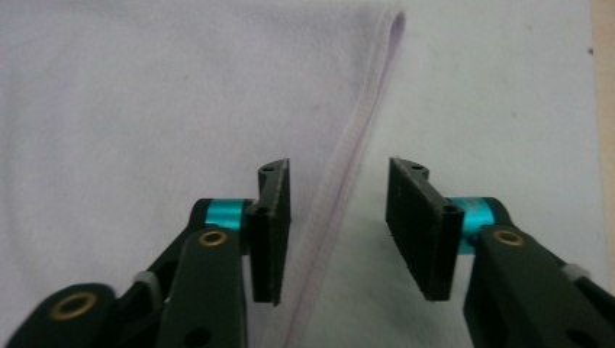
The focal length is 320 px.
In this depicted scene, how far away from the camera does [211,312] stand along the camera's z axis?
51mm

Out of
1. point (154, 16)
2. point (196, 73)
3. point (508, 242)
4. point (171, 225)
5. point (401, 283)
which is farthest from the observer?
point (154, 16)

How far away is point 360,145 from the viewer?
0.13 metres

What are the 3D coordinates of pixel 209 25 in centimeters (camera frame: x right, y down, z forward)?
(-5.9, -8.9, 18.9)

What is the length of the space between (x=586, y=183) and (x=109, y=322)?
142 millimetres

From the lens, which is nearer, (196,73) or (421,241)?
(421,241)

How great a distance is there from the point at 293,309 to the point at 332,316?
1.3 cm

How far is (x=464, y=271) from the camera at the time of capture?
8.5 centimetres

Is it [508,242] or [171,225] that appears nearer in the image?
[508,242]

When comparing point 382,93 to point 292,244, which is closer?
point 292,244

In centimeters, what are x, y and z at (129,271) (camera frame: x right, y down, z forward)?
(-6.4, 3.6, 11.3)

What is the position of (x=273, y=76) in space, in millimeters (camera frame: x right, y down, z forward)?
(-17, -49, 158)

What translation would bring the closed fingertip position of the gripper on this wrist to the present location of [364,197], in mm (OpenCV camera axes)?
(13, 3, 5)

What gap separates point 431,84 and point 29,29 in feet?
0.89

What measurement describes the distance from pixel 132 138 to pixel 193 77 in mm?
44

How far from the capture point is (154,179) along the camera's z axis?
0.14m

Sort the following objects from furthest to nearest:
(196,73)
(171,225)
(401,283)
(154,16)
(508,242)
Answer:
(154,16)
(196,73)
(171,225)
(401,283)
(508,242)

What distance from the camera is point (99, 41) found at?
20.0cm

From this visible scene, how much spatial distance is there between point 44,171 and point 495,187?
198 millimetres

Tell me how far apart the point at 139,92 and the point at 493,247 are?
0.576 ft

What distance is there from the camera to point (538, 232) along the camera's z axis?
0.10m

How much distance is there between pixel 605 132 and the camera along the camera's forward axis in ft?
0.38

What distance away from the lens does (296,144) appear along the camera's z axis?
13.4 cm

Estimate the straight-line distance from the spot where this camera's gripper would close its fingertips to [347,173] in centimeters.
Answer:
1.5

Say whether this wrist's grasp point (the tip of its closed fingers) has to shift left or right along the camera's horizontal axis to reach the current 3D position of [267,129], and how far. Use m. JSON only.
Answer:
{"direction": "left", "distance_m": 0.026}

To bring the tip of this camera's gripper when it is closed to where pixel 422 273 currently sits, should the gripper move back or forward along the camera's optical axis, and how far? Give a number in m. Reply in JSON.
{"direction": "back", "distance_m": 0.040}

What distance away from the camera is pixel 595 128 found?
117mm
